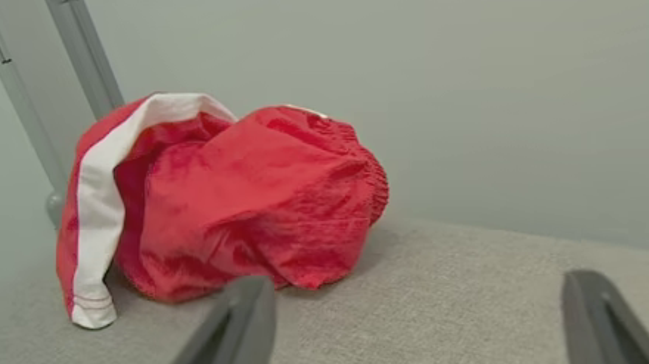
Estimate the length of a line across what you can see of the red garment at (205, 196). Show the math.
Actual size ≈ 18.8 cm
Edges: (63, 222), (377, 165)
Size in the image = sqrt((377 - 63)^2 + (222 - 165)^2) = 319 px
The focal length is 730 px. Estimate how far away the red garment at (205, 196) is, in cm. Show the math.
Depth = focal length * actual size / size in the image = 730 * 18.8 / 319 = 43.0 cm
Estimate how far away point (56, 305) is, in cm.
46.7
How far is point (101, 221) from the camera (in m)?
0.419
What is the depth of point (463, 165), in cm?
69.4
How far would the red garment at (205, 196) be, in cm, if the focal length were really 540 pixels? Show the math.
Depth = focal length * actual size / size in the image = 540 * 18.8 / 319 = 31.8 cm
